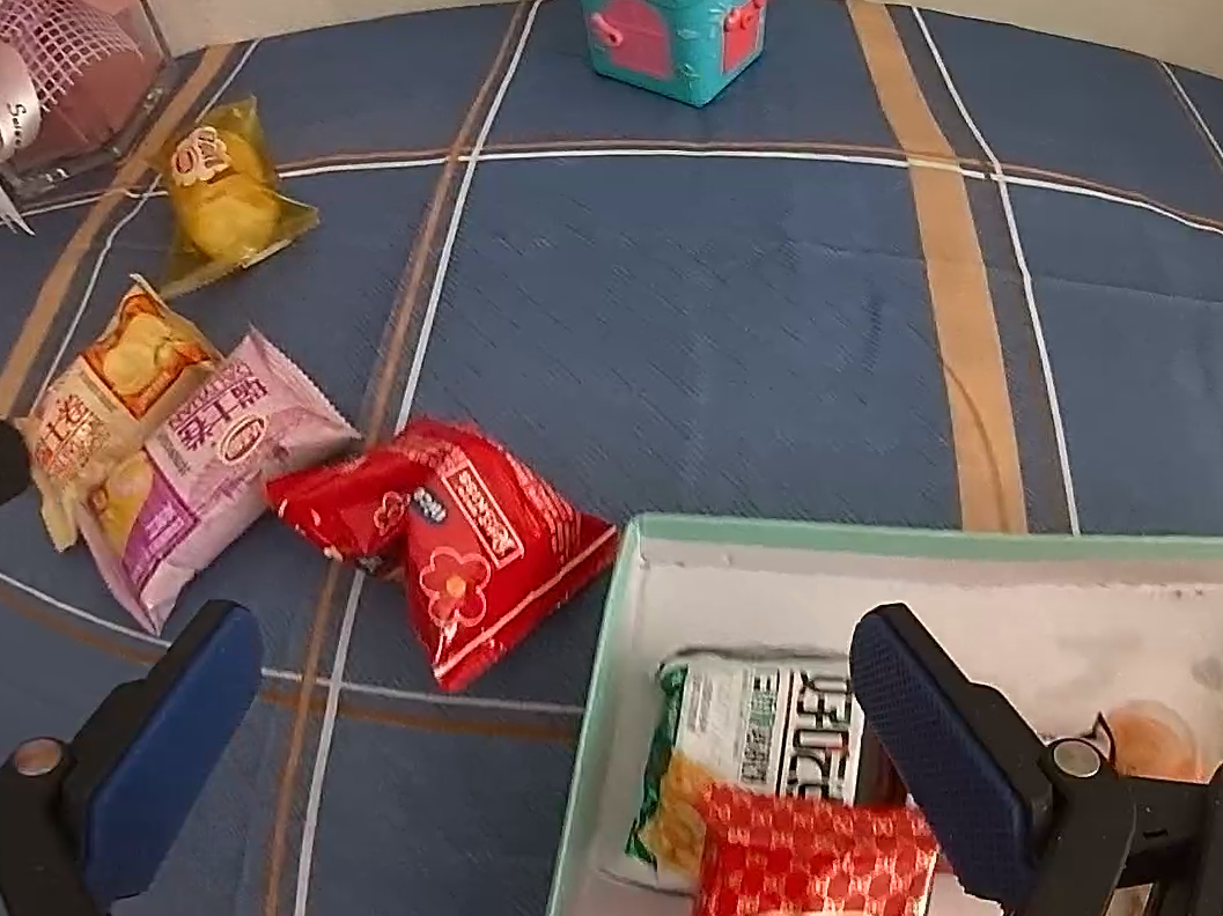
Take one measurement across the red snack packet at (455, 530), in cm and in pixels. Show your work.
Physical size ≈ 6.4 cm
Opposite edges: (377, 448), (539, 619)
Size in pixels = √((539 − 377)² + (619 − 448)²) = 236 px
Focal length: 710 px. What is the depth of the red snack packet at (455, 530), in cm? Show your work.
Distance = focal length × physical size / size in pixels = 710 × 6.4 / 236 = 19.3 cm
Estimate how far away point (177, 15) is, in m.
0.41
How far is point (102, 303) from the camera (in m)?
0.30
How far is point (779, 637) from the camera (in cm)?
18.7
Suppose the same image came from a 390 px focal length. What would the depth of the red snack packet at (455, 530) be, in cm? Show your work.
Distance = focal length × physical size / size in pixels = 390 × 6.4 / 236 = 10.6 cm
